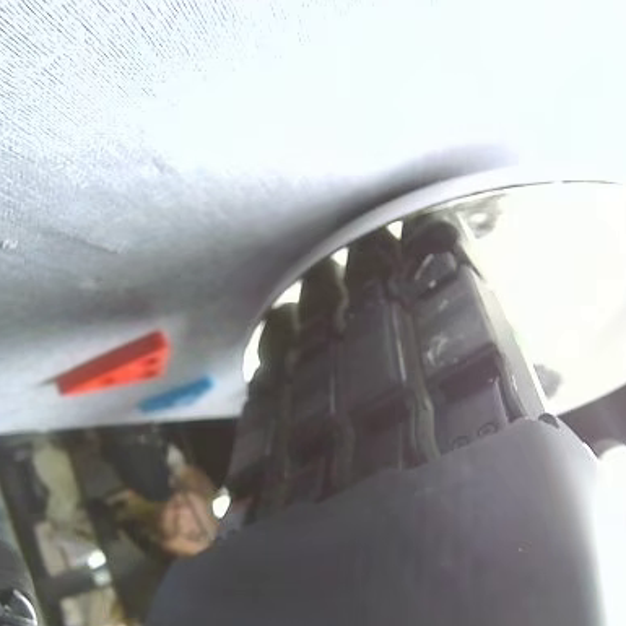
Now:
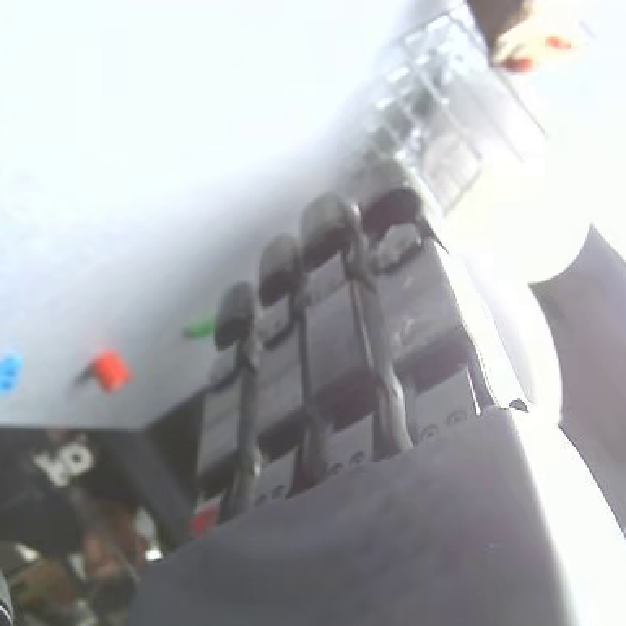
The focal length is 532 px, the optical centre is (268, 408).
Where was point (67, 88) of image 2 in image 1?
[449, 140]
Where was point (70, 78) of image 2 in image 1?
[463, 129]
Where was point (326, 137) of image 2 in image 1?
out of view
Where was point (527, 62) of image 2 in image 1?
out of view
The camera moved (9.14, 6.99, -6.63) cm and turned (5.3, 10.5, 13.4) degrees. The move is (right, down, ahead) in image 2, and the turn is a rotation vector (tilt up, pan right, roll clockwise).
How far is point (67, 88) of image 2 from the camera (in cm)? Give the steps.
Match in image 1: (449, 140)
Lens distortion: small
With the camera's turn undone = (449, 140) rotated by (-5.3, -10.5, -13.4) degrees = (286, 186)
Shift in x = 286 - 67 = 219 px
Pixels from centre = 286 - 268 = 18 px
Depth = (focal length · move right - pixels from centre · move ahead) / shift = (532 · 9.14 - 18 · (-6.63)) / 219 = (4862.48 - (-119.34)) / 219 = 4981.82 / 219 = 22.7 cm
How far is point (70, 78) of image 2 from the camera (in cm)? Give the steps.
Match in image 1: (463, 129)
Lens distortion: small
With the camera's turn undone = (463, 129) rotated by (-5.3, -10.5, -13.4) degrees = (295, 174)
Shift in x = 295 - 70 = 225 px
Pixels from centre = 295 - 268 = 27 px
Depth = (focal length · move right - pixels from centre · move ahead) / shift = (532 · 9.14 - 27 · (-6.63)) / 225 = (4862.48 - (-179.01)) / 225 = 5041.49 / 225 = 22.4 cm
